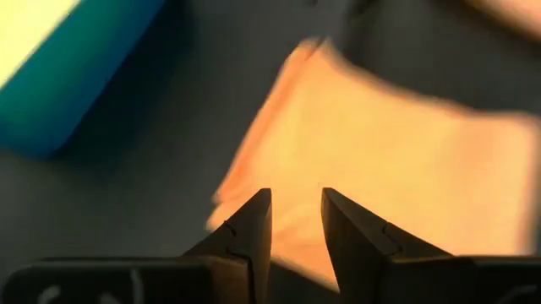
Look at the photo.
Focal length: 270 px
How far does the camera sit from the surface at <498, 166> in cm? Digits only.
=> 20.1
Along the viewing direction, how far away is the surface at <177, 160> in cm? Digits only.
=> 21.0
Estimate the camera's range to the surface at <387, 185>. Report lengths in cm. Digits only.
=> 20.0
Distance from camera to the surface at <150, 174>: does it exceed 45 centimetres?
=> no
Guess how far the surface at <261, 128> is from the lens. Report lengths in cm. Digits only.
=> 21.9
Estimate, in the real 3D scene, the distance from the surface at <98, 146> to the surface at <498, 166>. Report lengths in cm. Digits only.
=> 30.6
